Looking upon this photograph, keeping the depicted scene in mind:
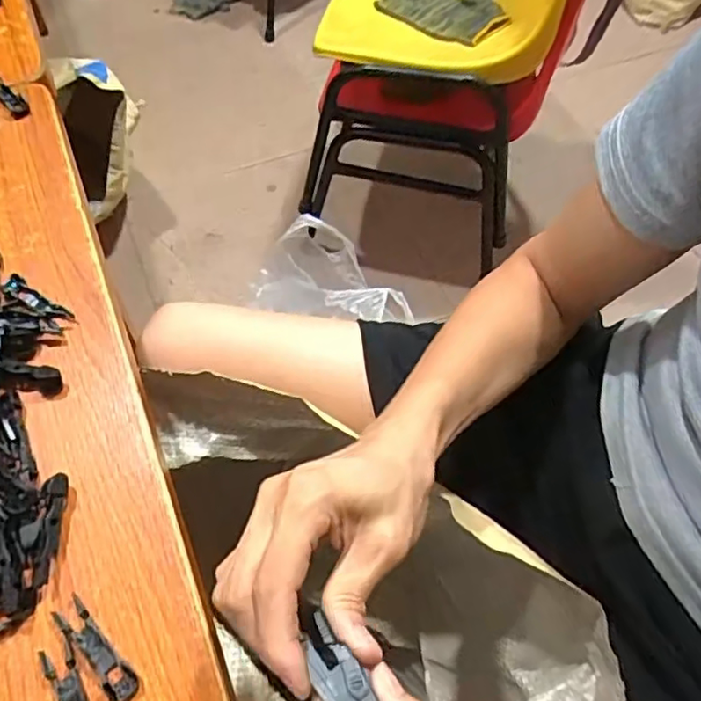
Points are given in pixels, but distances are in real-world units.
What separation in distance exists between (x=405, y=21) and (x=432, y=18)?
1.64 inches

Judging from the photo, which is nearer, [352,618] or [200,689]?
[352,618]

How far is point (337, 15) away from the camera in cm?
92.3

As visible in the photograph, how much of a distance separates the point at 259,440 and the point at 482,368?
208mm

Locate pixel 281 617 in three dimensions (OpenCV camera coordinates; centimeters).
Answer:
(-2.6, 9.9, 23.1)

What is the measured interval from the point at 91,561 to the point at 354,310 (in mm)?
603

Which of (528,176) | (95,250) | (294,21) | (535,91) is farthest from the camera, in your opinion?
(294,21)

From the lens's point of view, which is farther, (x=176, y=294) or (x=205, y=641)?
(x=176, y=294)

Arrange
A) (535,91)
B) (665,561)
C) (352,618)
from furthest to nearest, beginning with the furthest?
1. (535,91)
2. (665,561)
3. (352,618)

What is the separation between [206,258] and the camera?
120.5cm

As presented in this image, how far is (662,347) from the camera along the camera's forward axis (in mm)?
386

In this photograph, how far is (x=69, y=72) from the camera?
0.985m

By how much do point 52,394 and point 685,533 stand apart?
1.199ft

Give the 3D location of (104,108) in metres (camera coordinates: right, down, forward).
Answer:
(-0.402, -0.395, 0.998)

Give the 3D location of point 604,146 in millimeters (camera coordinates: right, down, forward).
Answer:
(141, -113, 347)

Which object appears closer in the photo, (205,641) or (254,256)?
(205,641)

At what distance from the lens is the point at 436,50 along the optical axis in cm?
89.0

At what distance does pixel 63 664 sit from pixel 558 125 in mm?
1684

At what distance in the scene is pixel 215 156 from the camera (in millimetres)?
1352

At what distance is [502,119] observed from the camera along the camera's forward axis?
0.910m

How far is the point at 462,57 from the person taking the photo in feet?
2.871

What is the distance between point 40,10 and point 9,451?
1.612m

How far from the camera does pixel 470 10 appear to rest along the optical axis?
96.3 cm
